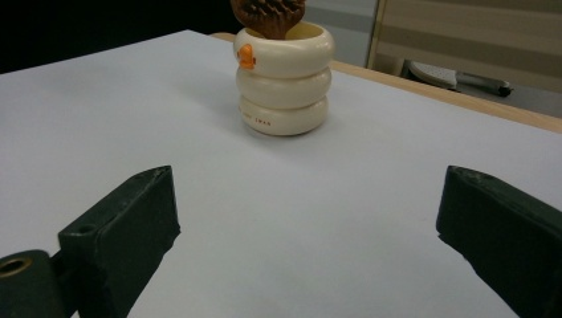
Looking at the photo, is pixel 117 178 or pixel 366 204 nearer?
pixel 366 204

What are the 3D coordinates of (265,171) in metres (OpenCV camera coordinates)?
(-0.014, 0.012, 0.268)

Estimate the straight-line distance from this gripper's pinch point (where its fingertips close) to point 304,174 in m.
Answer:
0.154

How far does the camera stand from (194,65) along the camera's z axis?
0.481 meters

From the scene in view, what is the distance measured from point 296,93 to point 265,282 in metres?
0.174

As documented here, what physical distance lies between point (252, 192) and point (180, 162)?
8.3cm

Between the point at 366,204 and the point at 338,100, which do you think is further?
the point at 338,100

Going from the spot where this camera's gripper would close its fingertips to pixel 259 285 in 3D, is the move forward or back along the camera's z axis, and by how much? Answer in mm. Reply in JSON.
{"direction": "forward", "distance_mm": 68}

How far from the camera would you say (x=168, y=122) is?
1.098 feet

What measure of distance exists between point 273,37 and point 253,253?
0.703ft

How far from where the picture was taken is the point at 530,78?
3.685 feet

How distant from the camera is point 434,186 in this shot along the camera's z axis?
0.255 m

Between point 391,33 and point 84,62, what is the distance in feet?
4.305

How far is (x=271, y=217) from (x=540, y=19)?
52.80 inches

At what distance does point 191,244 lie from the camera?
20.4 cm

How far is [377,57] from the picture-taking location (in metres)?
1.498

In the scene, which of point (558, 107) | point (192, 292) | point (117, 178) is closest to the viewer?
point (192, 292)

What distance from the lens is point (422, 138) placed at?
0.316m

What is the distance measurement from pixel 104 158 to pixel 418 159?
0.309 meters

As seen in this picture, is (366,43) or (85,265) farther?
(366,43)

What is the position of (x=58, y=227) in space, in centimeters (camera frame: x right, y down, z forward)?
(-16.6, 5.2, 21.4)

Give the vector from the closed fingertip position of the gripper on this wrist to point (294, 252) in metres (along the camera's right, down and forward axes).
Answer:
(0.001, 0.059, 0.088)

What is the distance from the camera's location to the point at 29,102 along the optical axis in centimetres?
36.8

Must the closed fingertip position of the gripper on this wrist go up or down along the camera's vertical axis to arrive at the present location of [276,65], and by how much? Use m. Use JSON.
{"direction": "up", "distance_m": 0.091}

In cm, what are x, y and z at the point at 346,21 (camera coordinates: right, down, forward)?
(33.2, -68.6, 144.0)

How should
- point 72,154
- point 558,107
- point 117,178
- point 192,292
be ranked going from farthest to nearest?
point 558,107 → point 72,154 → point 117,178 → point 192,292

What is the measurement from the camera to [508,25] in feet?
3.561
